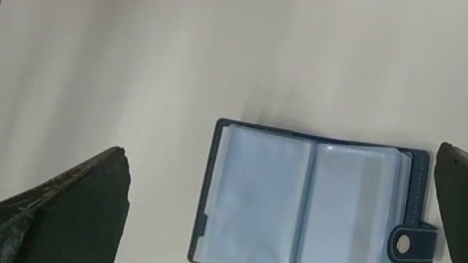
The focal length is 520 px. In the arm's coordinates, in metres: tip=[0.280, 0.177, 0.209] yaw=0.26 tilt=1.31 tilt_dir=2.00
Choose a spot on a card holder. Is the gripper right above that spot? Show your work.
Card holder: pixel (306, 212)
Spot straight below the gripper: (467, 229)
Error right in the picture ~ -0.103 m
Error up in the picture ~ 0.018 m
Picture right, in the arm's axes = (cos(yaw), sin(yaw)) = (cos(0.26), sin(0.26)) = (0.966, 0.257)
Picture up, in the arm's axes = (-sin(yaw), cos(yaw)) = (-0.257, 0.966)
Move = error right * picture right + error up * picture up = -0.103 * (0.966, 0.257) + 0.018 * (-0.257, 0.966) = (-0.104, -0.009) m
Target = tip + move = (0.280, 0.177) + (-0.104, -0.009) = (0.176, 0.168) m
Distance to move = sqrt((-0.104)**2 + (-0.009)**2) = 0.104 m
Lined up (within 0.02 m)? 0.104 >= 0.02, so no
